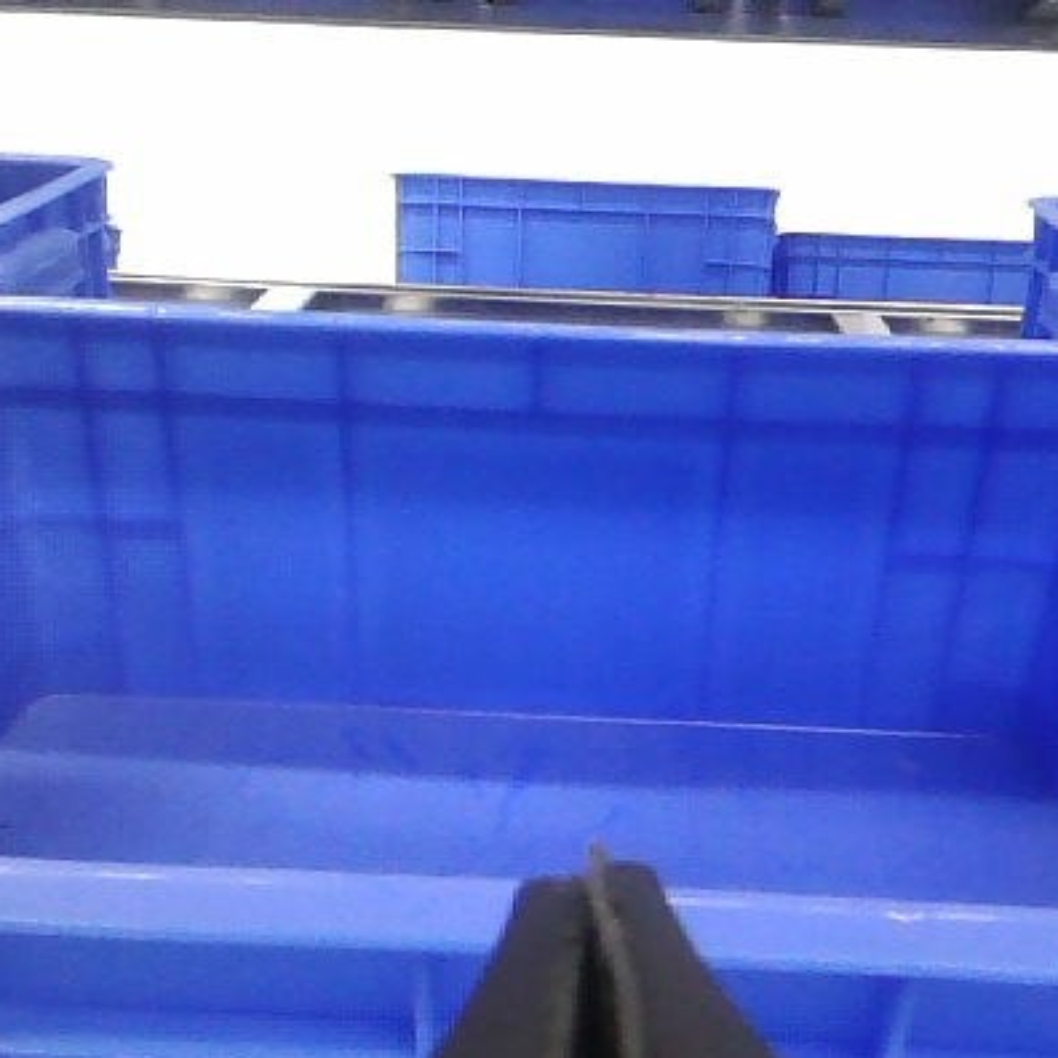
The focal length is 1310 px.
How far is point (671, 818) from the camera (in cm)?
47.5
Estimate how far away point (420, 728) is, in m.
0.520
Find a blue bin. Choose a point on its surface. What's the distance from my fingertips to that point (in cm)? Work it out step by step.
Where the fingertips would meet: pixel (597, 971), depth: about 11.7 cm
Blue bin: pixel (503, 233), depth: about 149.6 cm
Forward = object depth - fingertip depth = 149.6 - 11.7 = 137.9 cm
Right of the fingertips: about -7.1 cm
Down from the fingertips: about -46.0 cm
Distance = sqrt(forward^2 + right^2 + down^2) = sqrt(137.9^2 + (-7.1)^2 + (-46.0)^2) = 145.5 cm
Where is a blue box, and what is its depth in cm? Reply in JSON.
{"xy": [883, 268], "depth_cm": 180.5}
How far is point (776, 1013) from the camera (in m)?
0.194
